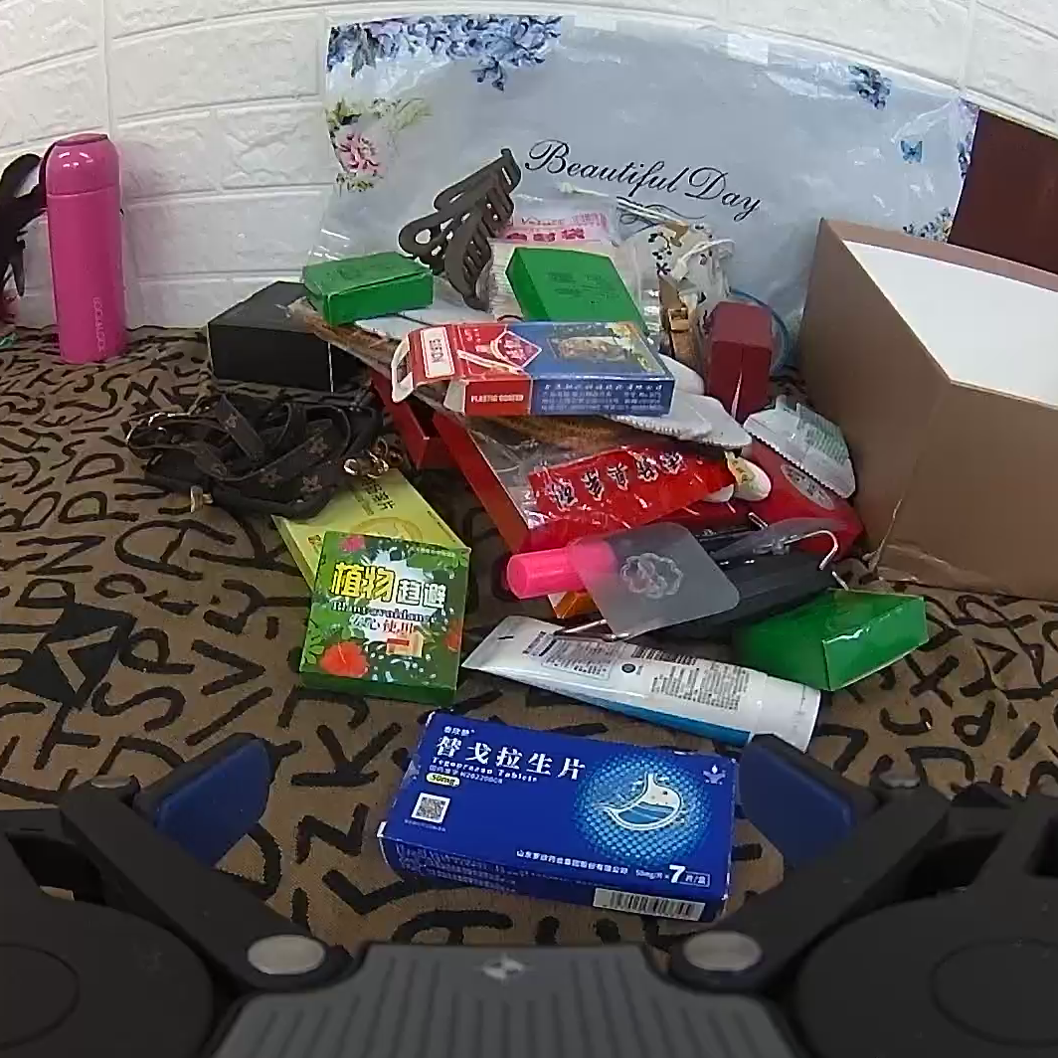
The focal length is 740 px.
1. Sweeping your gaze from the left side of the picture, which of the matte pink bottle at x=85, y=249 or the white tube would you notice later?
the white tube
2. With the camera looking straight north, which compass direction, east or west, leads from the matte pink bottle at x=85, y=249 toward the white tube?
east
